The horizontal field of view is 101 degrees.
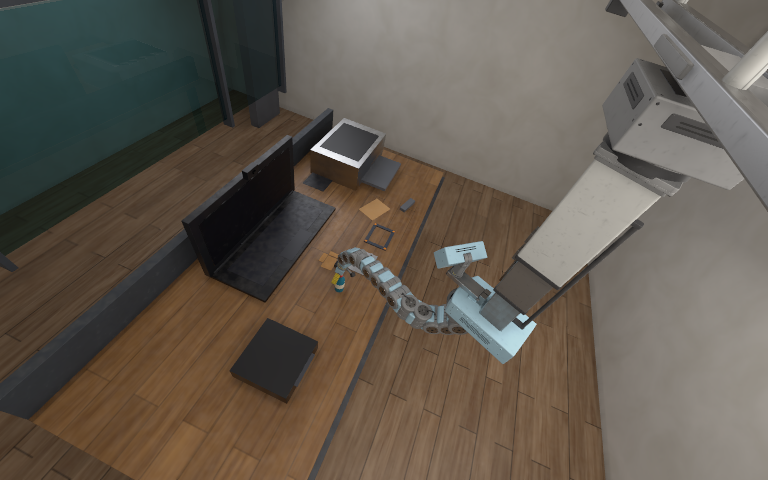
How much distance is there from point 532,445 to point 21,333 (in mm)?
3782

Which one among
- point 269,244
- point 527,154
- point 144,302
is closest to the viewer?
point 144,302

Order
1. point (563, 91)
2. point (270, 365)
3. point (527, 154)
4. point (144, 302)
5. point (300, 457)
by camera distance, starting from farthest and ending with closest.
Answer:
point (527, 154) > point (563, 91) > point (144, 302) > point (270, 365) > point (300, 457)

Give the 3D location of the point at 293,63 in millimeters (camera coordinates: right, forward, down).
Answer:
(-1194, 4211, -2329)

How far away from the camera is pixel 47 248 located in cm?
270.3

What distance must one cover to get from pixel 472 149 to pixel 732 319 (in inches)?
114.51

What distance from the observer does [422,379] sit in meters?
2.551

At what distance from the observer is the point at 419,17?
131.81 inches

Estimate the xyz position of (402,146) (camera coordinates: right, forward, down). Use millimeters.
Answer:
(259, 4460, -1306)

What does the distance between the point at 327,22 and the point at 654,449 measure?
191.06 inches

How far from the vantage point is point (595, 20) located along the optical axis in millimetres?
2874

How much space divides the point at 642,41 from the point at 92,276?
16.881 feet

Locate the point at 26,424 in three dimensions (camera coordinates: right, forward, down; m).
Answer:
(-2.189, 1.955, 1.130)

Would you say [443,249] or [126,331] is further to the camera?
[126,331]

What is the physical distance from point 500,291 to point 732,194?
2.399 meters

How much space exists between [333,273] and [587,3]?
321.9 centimetres

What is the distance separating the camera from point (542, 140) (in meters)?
3.732

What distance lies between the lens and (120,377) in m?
1.574

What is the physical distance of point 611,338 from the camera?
2856 millimetres

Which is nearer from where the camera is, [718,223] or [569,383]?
[718,223]

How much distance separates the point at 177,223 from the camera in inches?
122.00

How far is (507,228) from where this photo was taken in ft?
12.808

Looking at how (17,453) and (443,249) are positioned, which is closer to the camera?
(443,249)
